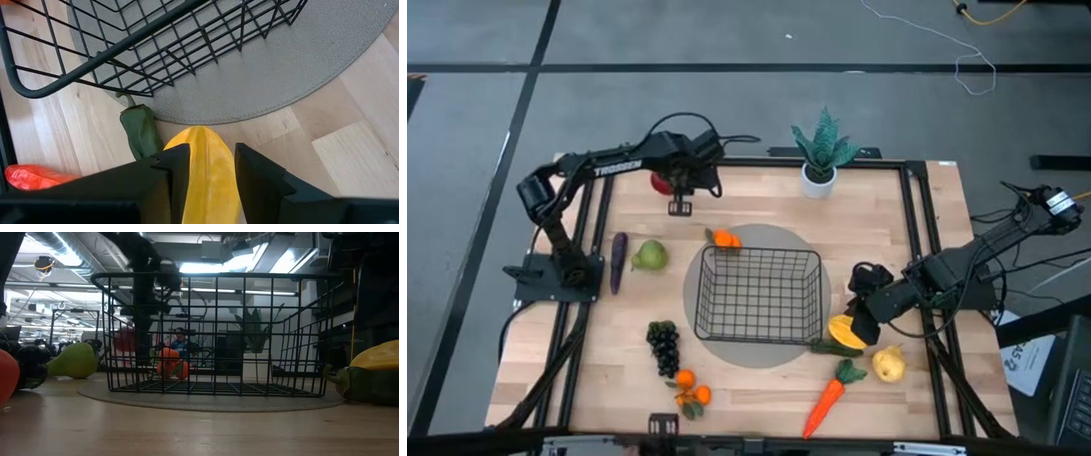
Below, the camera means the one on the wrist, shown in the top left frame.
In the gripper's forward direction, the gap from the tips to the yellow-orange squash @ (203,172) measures 44 millimetres.
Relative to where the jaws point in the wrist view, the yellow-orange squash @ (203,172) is 40 millimetres down.
